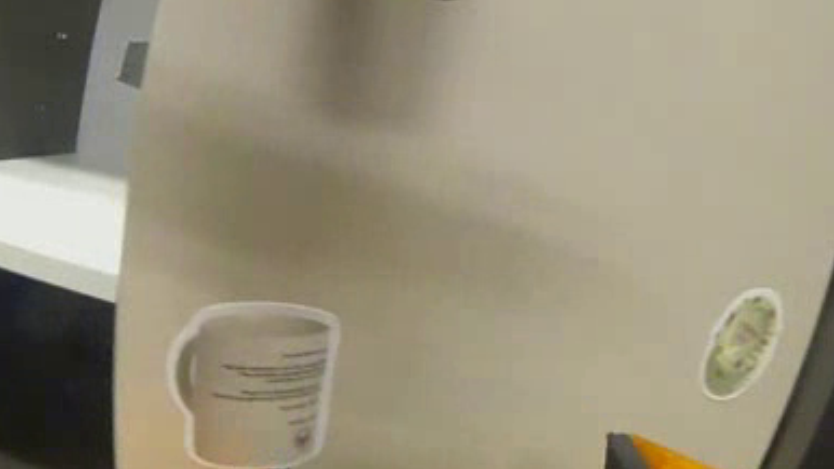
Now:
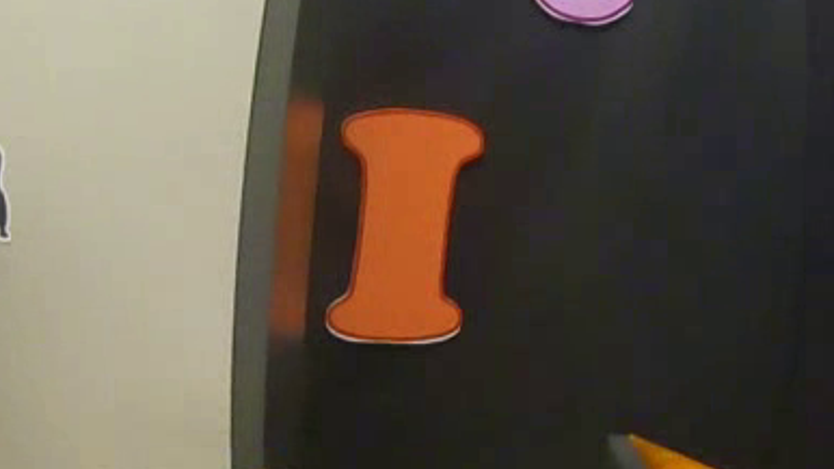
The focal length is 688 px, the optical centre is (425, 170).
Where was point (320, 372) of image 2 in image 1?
hidden
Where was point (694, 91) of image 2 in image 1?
out of view
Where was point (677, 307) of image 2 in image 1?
out of view
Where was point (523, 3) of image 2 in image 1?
out of view
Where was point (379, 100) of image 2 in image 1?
out of view
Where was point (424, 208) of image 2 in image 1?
hidden
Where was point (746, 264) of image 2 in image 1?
out of view
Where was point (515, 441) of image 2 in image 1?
hidden
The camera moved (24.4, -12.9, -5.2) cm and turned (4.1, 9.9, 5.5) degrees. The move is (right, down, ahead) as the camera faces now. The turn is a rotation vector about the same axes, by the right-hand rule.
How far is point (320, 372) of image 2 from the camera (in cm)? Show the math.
Same point in image 1: hidden, so can't triangulate
Depth ≈ 79.4 cm
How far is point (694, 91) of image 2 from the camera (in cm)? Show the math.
Same point in image 1: out of view, so can't triangulate
Depth ≈ 88.0 cm
